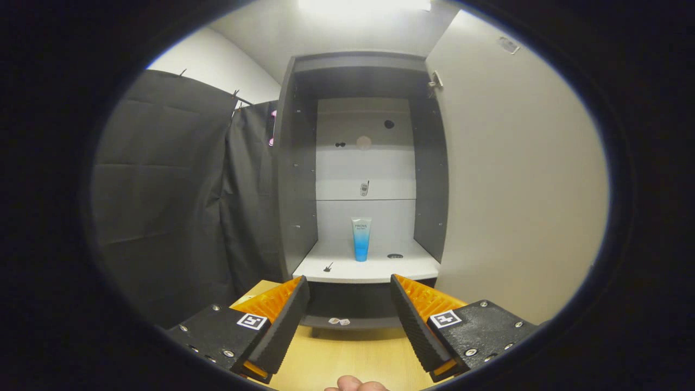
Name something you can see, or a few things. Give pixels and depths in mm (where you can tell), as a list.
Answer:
- door (516,179)
- shelf (374,268): 389 mm

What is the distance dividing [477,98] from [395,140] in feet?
1.33

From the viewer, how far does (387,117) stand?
57.4 centimetres

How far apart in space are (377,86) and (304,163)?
0.38m

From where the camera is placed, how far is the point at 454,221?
29.9 cm

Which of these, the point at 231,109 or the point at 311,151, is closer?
the point at 311,151

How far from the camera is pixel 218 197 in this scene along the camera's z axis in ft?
2.72

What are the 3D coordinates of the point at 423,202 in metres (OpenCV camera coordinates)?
(0.214, 0.001, 0.505)

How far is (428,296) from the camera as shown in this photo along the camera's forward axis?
9.8cm

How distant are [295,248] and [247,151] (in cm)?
92.0

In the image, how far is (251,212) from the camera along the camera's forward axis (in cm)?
87.6

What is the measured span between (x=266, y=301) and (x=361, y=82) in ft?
2.02

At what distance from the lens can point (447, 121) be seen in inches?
11.59

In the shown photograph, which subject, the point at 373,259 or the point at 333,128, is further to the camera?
the point at 333,128

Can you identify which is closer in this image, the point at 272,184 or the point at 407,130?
the point at 272,184

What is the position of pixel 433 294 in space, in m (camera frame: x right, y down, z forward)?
(0.056, 0.073, 0.099)

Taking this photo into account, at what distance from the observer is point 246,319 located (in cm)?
6.0

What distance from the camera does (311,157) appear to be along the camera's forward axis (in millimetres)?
534
